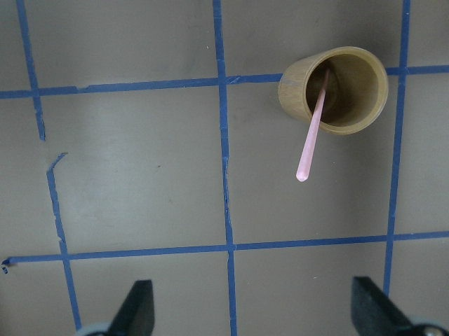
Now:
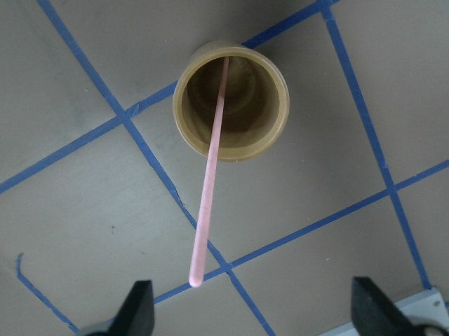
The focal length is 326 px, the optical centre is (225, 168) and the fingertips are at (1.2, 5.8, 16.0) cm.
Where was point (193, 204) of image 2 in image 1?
[235, 178]
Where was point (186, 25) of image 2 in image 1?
[304, 38]
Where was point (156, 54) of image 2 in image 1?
[273, 48]
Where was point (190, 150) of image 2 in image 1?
[257, 132]
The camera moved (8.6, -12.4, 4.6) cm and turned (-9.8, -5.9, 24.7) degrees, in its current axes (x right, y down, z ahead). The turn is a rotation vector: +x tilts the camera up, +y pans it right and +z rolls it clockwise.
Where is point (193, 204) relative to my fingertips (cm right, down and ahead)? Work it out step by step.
Match in image 1: (235, 178)
Lens distortion: small
Without the rotation = (235, 178) rotated by (9.8, 5.9, -24.7) degrees = (259, 111)
Shift in y = 111 - 204 = -93 px
Pixels from centre = 111 - 168 = -57 px
Depth = (focal length × move down - pixels from centre × move ahead) / shift = (326 × (-12.4) - (-57) × 4.6) / (-93) = (-4042.4 - (-262.2)) / (-93) = -3780.2 / (-93) = 40.6 cm
Right of the camera = (x - centre x) × depth / focal length = (193 - 225) × 40.6 / 326 = -4.0 cm
Down from the camera = (y - centre y) × depth / focal length = (204 - 168) × 40.6 / 326 = 4.5 cm
Offset = (right, down, depth) - fingertips = (-4.0, 4.5, 40.6) - (1.2, 5.8, 16.0) = (-5.2, -1.3, 24.6) cm
Between the fingers? no
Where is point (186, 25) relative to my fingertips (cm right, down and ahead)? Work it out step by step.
Match in image 1: (304, 38)
Lens distortion: small
Without the rotation = (304, 38) rotated by (9.8, 5.9, -24.7) degrees = (266, -67)
Shift in y = -67 - 25 = -92 px
Pixels from centre = -67 - 168 = -235 px
Depth = (focal length × move down - pixels from centre × move ahead) / shift = (326 × (-12.4) - (-235) × 4.6) / (-92) = (-4042.4 - (-1081)) / (-92) = -2961.4 / (-92) = 32.2 cm
Right of the camera = (x - centre x) × depth / focal length = (186 - 225) × 32.2 / 326 = -3.9 cm
Down from the camera = (y - centre y) × depth / focal length = (25 - 168) × 32.2 / 326 = -14.1 cm
Offset = (right, down, depth) - fingertips = (-3.9, -14.1, 32.2) - (1.2, 5.8, 16.0) = (-5.1, -19.9, 16.2) cm
Between the fingers? no
